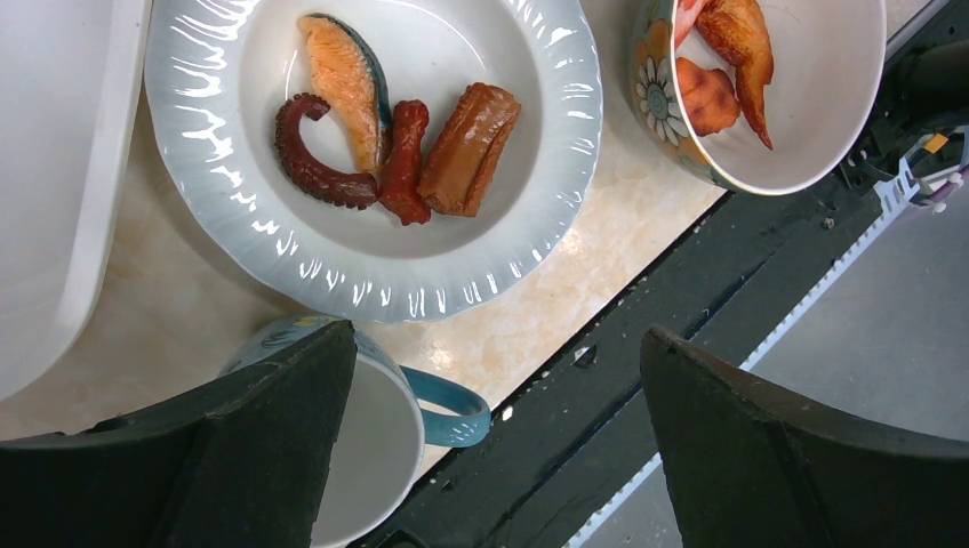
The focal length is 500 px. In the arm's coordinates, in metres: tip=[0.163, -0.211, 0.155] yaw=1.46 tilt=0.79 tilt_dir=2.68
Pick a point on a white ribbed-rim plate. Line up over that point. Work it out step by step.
White ribbed-rim plate: pixel (368, 268)
Going straight down, the gripper lands at: (420, 284)
Offset right in the picture: about -0.025 m
Offset up in the picture: about 0.009 m
Picture right, in the arm's axes = (cos(yaw), sin(yaw)) = (cos(1.46), sin(1.46)) = (0.111, 0.994)
Picture up, in the arm's axes = (-sin(yaw), cos(yaw)) = (-0.994, 0.111)
Move = offset right * picture right + offset up * picture up = -0.025 * (0.111, 0.994) + 0.009 * (-0.994, 0.111) = (-0.012, -0.024) m
New position = tip + move = (0.163, -0.211) + (-0.012, -0.024) = (0.151, -0.235) m
Distance to move = sqrt((-0.012)^2 + (-0.024)^2) = 0.027 m
Lined up already (within 0.02 m)? 0.027 >= 0.02, so no
